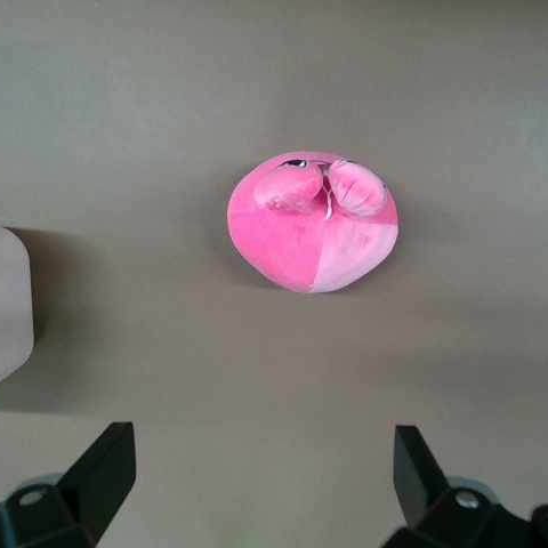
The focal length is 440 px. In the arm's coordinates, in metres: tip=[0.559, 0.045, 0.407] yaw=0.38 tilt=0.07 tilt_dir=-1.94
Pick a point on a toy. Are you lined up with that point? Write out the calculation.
Toy: pixel (312, 223)
Going straight down, the gripper lands at: (298, 286)
Gap right in the picture ≈ 0.014 m
Gap up in the picture ≈ 0.065 m
Picture right, in the arm's axes = (cos(yaw), sin(yaw)) = (cos(0.38), sin(0.38)) = (0.929, 0.371)
Picture up, in the arm's axes = (-sin(yaw), cos(yaw)) = (-0.371, 0.929)
Move = gap right × picture right + gap up × picture up = 0.014 × (0.929, 0.371) + 0.065 × (-0.371, 0.929) = (-0.011, 0.066) m
New position = tip + move = (0.559, 0.045) + (-0.011, 0.066) = (0.548, 0.111) m
Distance to move = √((-0.011)² + 0.066²) = 0.067 m
Lined up (within 0.02 m)? 0.067 ≥ 0.02, so no
